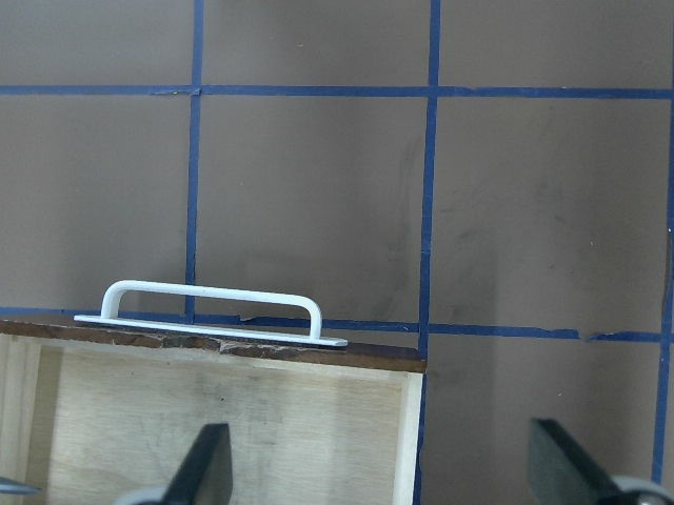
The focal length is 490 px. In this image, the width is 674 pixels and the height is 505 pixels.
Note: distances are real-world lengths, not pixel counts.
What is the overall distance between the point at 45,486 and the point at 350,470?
9.95 inches

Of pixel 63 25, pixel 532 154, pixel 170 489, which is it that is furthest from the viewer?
pixel 63 25

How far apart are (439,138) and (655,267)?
24.9cm

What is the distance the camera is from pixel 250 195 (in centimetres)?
50.6

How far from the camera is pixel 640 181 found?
479 millimetres

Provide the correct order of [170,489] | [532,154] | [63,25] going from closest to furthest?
[170,489]
[532,154]
[63,25]

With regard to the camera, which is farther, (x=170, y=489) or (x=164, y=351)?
(x=164, y=351)

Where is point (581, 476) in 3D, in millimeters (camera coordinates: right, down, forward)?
(56, 53, 113)

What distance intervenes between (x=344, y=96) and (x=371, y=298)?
20.9cm

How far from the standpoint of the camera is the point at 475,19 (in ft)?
1.596

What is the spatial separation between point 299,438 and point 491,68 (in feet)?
1.282

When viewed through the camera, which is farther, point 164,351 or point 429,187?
point 429,187

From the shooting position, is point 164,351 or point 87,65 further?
point 87,65

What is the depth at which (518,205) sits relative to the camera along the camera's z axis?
487mm

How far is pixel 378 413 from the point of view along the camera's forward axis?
38.5 cm

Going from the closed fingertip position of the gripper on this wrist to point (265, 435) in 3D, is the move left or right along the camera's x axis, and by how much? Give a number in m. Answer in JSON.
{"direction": "left", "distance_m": 0.072}

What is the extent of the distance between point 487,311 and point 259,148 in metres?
0.287

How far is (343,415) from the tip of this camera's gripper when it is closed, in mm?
237

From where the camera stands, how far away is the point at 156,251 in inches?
20.29

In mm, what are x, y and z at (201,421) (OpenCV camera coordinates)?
(-114, 138, 391)

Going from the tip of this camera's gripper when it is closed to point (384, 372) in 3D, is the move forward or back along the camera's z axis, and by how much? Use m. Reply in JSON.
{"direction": "forward", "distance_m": 0.172}

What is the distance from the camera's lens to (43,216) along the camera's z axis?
20.61 inches

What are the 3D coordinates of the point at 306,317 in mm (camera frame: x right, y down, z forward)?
(-38, 71, 506)

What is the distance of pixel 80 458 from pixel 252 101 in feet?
1.191

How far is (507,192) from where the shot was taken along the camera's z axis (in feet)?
1.600

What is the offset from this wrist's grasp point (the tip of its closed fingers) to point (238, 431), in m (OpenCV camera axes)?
(-0.094, 0.086, 0.229)

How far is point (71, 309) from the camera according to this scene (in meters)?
0.524
